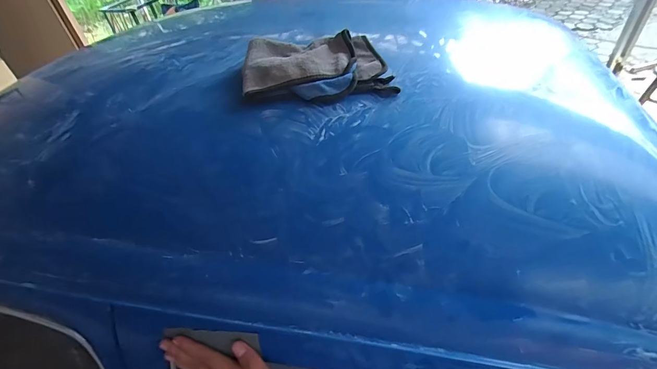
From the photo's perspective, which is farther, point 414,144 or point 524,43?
point 524,43

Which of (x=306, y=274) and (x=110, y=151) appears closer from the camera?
(x=306, y=274)

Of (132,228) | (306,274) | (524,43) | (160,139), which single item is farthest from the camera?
(524,43)

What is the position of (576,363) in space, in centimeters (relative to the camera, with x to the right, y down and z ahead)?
(23.2, 16.8, 31.3)

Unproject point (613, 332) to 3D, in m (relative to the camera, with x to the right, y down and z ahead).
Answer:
(0.271, 0.140, 0.317)

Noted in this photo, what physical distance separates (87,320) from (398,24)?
0.802 m

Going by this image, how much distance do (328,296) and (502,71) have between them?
0.715 metres

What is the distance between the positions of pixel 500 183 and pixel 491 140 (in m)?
0.061

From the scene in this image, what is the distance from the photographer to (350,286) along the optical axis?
34.5 centimetres

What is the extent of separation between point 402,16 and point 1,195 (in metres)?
0.811

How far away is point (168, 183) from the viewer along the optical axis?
1.349 ft

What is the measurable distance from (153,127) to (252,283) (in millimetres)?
262

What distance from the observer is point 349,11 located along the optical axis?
788 millimetres

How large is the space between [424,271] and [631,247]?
21.2 cm

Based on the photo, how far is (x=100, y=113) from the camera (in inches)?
19.64

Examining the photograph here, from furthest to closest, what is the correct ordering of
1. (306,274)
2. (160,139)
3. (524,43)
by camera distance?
(524,43) → (160,139) → (306,274)

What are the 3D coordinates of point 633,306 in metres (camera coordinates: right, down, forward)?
(0.295, 0.118, 0.323)

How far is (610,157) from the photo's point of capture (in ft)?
1.646

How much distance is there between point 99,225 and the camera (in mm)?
409

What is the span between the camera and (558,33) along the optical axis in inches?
27.80

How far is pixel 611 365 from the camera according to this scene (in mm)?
310

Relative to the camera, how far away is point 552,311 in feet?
1.065

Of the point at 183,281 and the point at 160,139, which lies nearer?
the point at 183,281
